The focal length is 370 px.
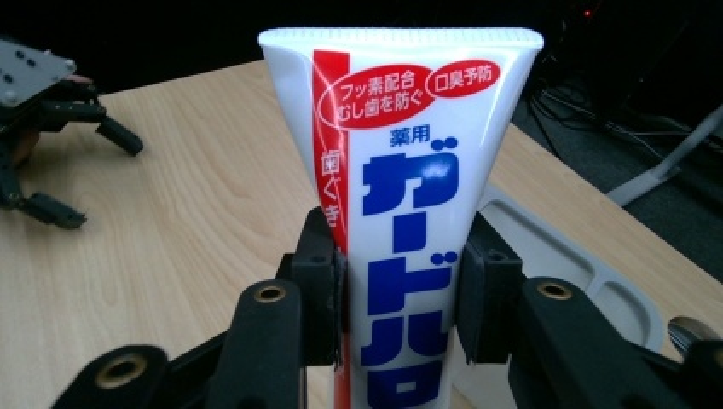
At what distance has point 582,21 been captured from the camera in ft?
5.086

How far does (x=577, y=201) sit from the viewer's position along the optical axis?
398 millimetres

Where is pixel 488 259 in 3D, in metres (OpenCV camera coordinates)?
(0.025, 0.011, 0.072)

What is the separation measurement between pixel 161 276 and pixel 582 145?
1.583m

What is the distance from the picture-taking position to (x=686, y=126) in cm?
153.9

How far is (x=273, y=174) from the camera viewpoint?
375 mm

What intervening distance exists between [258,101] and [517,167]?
314mm

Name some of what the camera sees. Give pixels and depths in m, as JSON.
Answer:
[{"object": "grey tray", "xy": [565, 256], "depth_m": 0.224}, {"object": "toothpaste tube", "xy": [401, 171], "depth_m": 0.074}]

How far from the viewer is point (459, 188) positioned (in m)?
0.076

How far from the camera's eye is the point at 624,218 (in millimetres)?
389

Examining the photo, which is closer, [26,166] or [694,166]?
[26,166]

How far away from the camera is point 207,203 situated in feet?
1.129

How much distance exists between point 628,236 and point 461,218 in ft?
1.278

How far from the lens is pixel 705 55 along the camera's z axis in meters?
1.367

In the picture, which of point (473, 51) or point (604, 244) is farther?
point (604, 244)

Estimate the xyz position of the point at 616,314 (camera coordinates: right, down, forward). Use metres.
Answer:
(0.147, 0.063, 0.211)

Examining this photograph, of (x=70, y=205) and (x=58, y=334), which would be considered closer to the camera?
(x=58, y=334)

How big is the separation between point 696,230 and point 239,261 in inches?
59.79
